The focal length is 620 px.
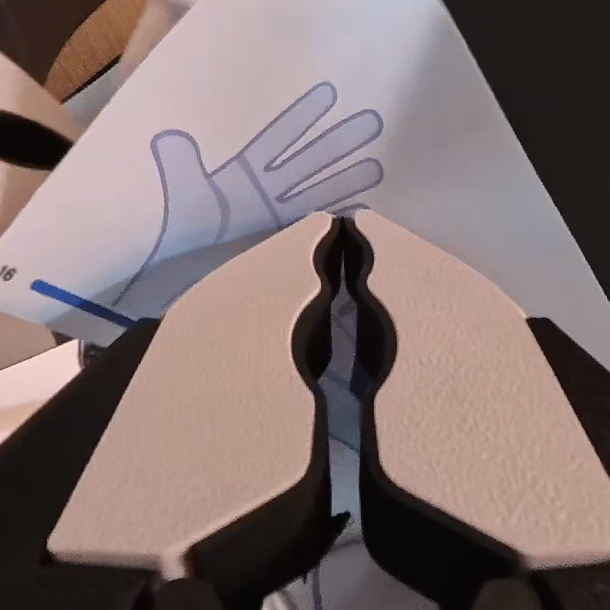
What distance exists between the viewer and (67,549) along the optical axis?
0.224ft

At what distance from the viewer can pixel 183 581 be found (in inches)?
2.53

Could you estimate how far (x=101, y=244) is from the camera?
122mm

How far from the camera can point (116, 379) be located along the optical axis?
88 mm

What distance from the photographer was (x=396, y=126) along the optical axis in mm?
124

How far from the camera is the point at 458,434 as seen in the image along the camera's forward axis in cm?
7.7

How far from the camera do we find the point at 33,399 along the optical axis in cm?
30.8

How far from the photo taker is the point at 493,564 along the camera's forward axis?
66 millimetres
